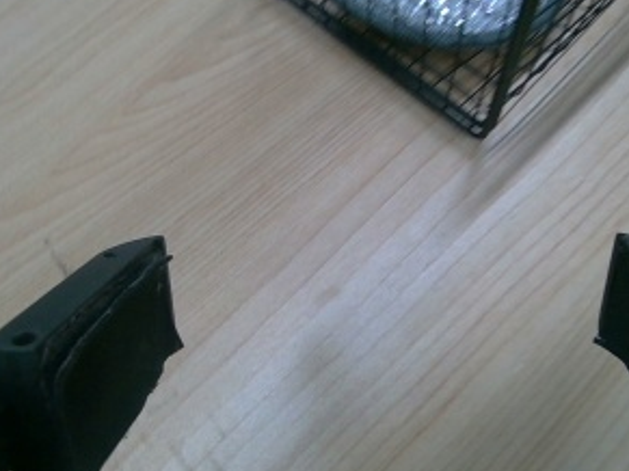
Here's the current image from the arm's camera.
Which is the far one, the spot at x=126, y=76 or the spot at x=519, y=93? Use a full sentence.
Looking at the spot at x=126, y=76 and the spot at x=519, y=93, the one further back is the spot at x=126, y=76.
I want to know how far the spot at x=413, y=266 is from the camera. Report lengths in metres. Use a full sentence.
In this image, the depth of the spot at x=413, y=266 is roughly 0.167 meters.
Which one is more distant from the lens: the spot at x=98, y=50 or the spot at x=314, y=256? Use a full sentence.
Between the spot at x=98, y=50 and the spot at x=314, y=256, the greater distance from the camera belongs to the spot at x=98, y=50.
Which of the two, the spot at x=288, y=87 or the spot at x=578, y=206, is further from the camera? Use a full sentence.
Of the spot at x=288, y=87 and the spot at x=578, y=206, the one sitting further away is the spot at x=288, y=87.
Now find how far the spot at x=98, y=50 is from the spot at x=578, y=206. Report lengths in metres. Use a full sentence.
Measured in 3D, the distance from the spot at x=578, y=206 to the spot at x=98, y=50 is 0.221 meters.
